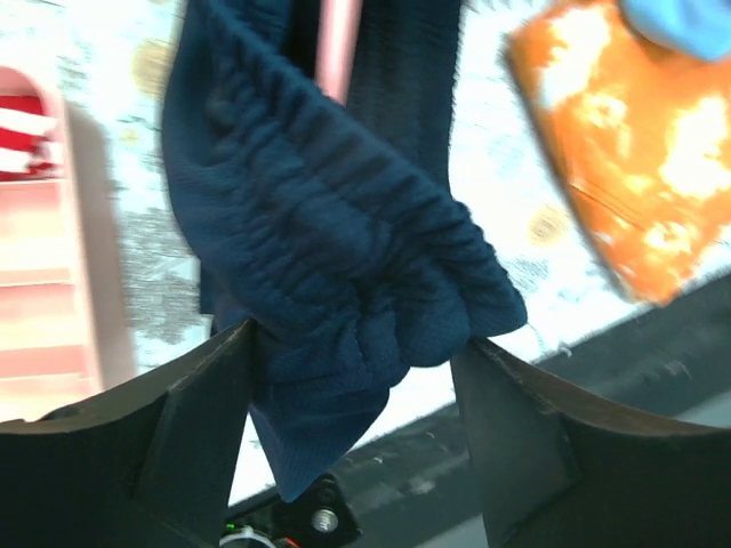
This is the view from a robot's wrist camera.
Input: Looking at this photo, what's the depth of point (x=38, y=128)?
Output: The depth is 26.4 centimetres.
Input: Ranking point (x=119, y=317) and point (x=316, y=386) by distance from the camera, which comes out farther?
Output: Point (x=119, y=317), it's more distant.
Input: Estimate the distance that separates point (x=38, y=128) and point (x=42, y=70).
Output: 7.5 centimetres
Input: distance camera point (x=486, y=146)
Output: Somewhere near 36.0 centimetres.
